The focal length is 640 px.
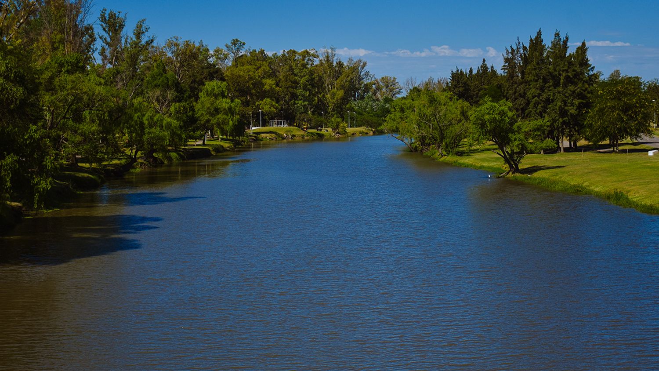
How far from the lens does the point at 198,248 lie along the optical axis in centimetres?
2873

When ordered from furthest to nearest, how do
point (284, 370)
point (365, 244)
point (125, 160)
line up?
point (125, 160) → point (365, 244) → point (284, 370)

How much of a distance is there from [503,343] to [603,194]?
96.3 ft

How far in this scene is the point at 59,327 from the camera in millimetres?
18172

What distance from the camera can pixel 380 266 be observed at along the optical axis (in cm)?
2502

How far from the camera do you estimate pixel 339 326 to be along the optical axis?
1803 cm

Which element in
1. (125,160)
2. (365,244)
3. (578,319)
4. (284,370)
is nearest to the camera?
(284,370)

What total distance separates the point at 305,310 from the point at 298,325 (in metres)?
1.39

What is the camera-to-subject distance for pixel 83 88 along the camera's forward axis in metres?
47.1

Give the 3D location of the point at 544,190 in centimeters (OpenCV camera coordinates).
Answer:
(1591, 37, 4719)

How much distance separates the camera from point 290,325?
1822cm

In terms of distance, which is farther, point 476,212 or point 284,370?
point 476,212

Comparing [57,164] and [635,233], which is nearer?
[635,233]

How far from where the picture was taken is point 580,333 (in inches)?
675

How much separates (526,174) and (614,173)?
29.1 feet

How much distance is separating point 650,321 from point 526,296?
3.83 m

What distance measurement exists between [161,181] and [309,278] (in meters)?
38.7

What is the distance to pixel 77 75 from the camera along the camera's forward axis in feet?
165

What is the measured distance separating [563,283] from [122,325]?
14546mm

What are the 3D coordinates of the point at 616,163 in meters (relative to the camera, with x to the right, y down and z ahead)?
(24.78, -1.91, 54.94)

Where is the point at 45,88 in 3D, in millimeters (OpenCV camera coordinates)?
(-20373, -6948, 45656)

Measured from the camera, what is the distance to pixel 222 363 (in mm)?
15453

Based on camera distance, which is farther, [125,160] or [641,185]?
[125,160]
